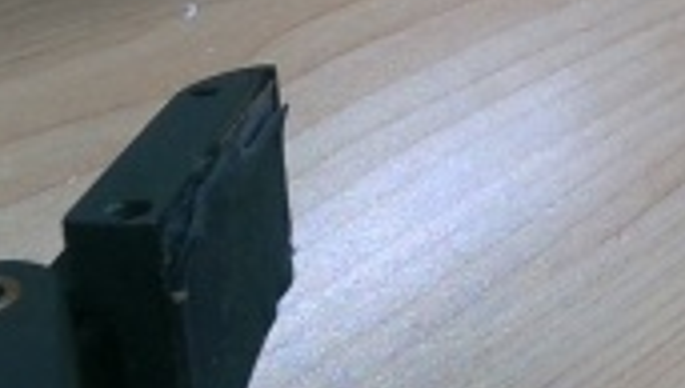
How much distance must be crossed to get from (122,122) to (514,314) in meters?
0.082

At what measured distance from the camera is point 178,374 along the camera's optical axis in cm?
8.1

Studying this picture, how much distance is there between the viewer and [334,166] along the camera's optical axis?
174 mm

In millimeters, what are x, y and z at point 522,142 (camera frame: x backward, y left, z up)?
(-183, -39, 11)

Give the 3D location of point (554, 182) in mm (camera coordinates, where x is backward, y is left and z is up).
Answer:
(-179, -45, 3)

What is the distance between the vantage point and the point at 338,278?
16.1cm

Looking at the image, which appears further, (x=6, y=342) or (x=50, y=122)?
(x=50, y=122)

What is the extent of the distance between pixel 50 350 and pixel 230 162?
26 mm

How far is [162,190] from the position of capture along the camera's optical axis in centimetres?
8.1

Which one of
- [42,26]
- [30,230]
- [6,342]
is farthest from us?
[42,26]

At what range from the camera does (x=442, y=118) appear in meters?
0.184

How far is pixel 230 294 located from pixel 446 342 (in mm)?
75

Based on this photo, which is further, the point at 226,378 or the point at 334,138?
the point at 334,138

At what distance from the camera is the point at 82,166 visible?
0.166 metres

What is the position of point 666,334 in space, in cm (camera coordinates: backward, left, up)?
(-16.5, -6.4, -2.8)

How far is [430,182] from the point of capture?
0.573 ft

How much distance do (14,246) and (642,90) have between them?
136mm

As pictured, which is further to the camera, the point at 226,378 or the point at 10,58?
the point at 10,58

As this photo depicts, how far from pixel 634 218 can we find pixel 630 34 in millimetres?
54

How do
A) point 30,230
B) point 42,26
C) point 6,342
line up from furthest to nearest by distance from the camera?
point 42,26 > point 30,230 > point 6,342

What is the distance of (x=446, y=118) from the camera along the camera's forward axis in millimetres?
184

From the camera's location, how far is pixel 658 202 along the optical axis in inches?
7.12

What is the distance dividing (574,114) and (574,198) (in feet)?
0.074
